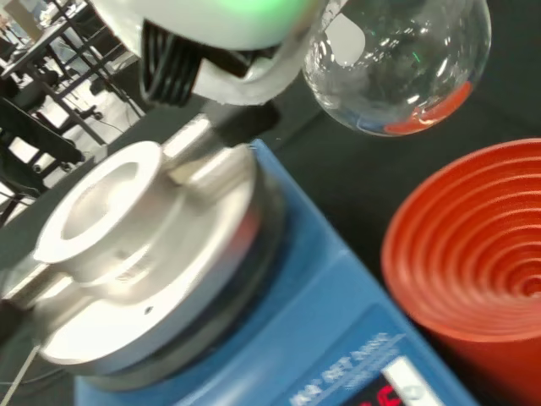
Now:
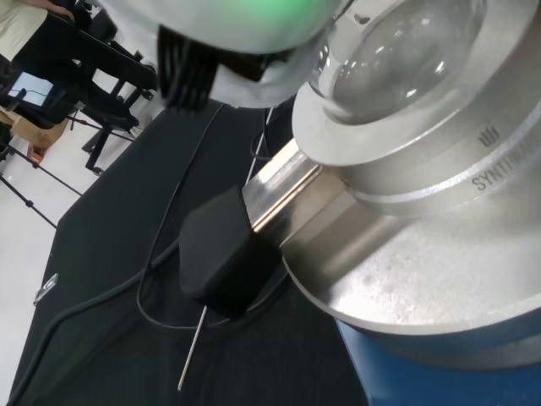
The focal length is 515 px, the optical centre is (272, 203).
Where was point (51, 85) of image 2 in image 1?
out of view
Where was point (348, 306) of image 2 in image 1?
[51, 348]
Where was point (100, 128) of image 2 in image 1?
[10, 196]
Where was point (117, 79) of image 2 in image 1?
[36, 150]
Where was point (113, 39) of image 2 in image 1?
[39, 109]
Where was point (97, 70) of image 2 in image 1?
[17, 139]
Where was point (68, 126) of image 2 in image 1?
out of view
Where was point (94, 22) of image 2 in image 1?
[22, 91]
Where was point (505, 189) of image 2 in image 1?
[136, 283]
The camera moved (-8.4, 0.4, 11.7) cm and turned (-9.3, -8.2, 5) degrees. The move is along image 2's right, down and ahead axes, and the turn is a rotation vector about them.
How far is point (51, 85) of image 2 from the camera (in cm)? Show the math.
Match in image 1: out of view, so can't triangulate
Depth ≈ 302.0 cm
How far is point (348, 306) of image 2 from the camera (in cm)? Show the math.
Match in image 1: (51, 348)
Lens distortion: small
Without the rotation = (51, 348) rotated by (9.3, 8.2, -5) degrees = (148, 270)
Disparity in x = 148 - 348 = -200 px
Pixels from centre = 148 - 272 = -124 px
Depth = (focal length · move right - pixels from centre · move ahead) / disparity = (515 · (-8.4) - (-124) · 11.7) / (-200) = (-4326 - (-1450.8)) / (-200) = -2875.2 / (-200) = 14.4 cm
